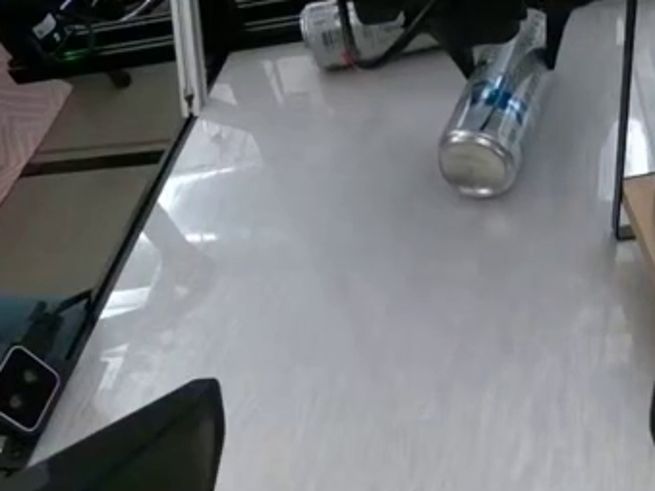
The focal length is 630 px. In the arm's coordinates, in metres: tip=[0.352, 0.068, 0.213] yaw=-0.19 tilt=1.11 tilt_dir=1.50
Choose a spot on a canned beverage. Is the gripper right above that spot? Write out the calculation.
Canned beverage: at (497, 105)
Spot straight below the gripper: below the picture
Error right in the picture: about 0.037 m
Error up in the picture: about 0.331 m
Picture right, in the arm's axes = (cos(yaw), sin(yaw)) = (cos(-0.19), sin(-0.19)) = (0.982, -0.189)
Picture up, in the arm's axes = (-sin(yaw), cos(yaw)) = (0.189, 0.982)
Move = error right * picture right + error up * picture up = 0.037 * (0.982, -0.189) + 0.331 * (0.189, 0.982) = (0.099, 0.318) m
New position = tip + move = (0.352, 0.068) + (0.099, 0.318) = (0.451, 0.386) m
Distance to move = sqrt(0.099^2 + 0.318^2) = 0.333 m
Lined up (within 0.02 m)? 0.333 >= 0.02, so no
